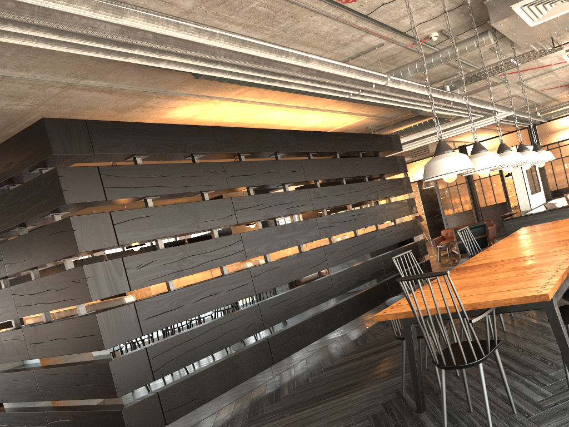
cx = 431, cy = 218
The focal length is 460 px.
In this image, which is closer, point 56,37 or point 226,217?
point 56,37

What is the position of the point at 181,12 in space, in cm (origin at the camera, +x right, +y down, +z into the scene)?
(-173, -142, 320)

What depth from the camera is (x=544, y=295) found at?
2475mm

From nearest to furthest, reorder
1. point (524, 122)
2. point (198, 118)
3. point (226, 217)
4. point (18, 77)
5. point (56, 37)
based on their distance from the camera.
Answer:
point (56, 37), point (18, 77), point (226, 217), point (198, 118), point (524, 122)

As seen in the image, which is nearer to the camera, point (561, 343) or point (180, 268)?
point (561, 343)

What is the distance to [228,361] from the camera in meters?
4.46

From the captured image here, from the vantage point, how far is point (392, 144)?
8.06m

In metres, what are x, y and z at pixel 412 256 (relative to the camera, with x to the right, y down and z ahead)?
(-0.17, 0.36, 4.36)

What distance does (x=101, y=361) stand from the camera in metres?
3.67

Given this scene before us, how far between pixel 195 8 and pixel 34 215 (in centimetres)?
221

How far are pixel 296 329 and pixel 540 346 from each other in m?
2.83

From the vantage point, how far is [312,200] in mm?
5974

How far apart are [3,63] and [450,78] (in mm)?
4853

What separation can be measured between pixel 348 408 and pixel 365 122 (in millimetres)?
5700

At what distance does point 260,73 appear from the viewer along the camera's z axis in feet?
12.0

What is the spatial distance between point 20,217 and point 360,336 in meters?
3.52

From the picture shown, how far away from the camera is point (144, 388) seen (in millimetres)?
3802

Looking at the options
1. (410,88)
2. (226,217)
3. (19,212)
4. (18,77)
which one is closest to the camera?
(18,77)

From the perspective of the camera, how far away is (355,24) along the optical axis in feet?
13.3

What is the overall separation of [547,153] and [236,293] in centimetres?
367

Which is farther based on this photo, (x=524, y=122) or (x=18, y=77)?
(x=524, y=122)

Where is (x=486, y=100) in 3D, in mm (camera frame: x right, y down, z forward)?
(1072, -2295, 9010)

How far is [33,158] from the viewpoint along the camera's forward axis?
12.0 feet
